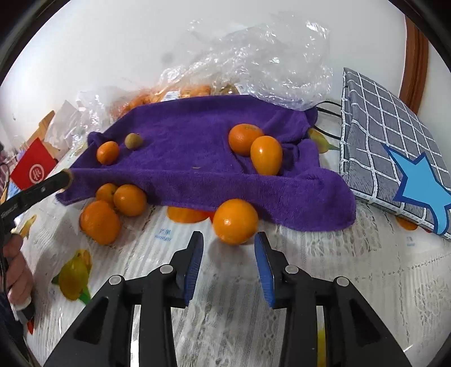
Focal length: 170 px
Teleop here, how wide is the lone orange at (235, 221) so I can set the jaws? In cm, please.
3.3 cm

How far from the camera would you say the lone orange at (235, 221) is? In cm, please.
11.6 cm

